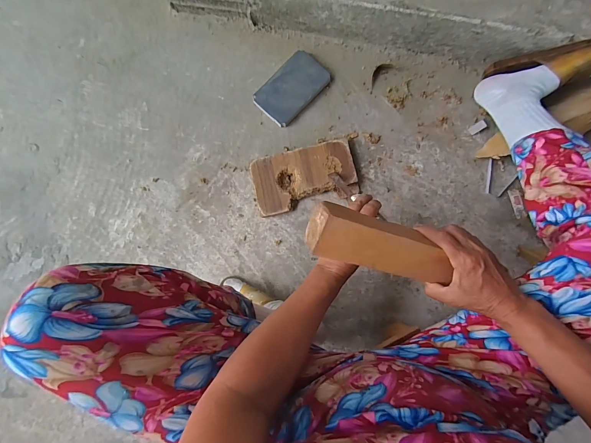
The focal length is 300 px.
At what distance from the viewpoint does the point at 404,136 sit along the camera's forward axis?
64.0 centimetres

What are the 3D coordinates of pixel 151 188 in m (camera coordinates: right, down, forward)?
(-0.317, -0.073, 0.652)

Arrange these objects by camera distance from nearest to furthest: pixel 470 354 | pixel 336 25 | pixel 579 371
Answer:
pixel 579 371
pixel 470 354
pixel 336 25

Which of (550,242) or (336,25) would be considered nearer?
(550,242)

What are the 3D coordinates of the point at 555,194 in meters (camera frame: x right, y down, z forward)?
(0.384, -0.041, 0.436)

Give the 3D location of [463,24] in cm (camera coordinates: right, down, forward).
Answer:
(30.5, -35.7, 53.6)

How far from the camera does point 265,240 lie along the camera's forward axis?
63.9 cm

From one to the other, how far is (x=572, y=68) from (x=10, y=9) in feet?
3.802

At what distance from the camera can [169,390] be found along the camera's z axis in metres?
0.293

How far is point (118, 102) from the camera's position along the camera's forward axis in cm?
66.0

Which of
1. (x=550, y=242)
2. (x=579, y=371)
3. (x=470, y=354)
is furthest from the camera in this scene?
(x=550, y=242)

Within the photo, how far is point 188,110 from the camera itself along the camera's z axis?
65.7 cm

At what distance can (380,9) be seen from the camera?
545mm

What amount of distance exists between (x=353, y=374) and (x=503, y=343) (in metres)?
0.206

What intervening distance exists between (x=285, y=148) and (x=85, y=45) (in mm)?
509

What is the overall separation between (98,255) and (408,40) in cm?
79.9

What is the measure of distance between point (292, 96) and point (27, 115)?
59.4 centimetres

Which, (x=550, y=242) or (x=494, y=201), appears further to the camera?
(x=494, y=201)

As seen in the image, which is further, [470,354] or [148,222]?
[148,222]

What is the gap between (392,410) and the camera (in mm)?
281

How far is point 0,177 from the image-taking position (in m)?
0.654

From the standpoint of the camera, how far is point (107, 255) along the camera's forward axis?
0.643m

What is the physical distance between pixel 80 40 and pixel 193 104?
11.60 inches
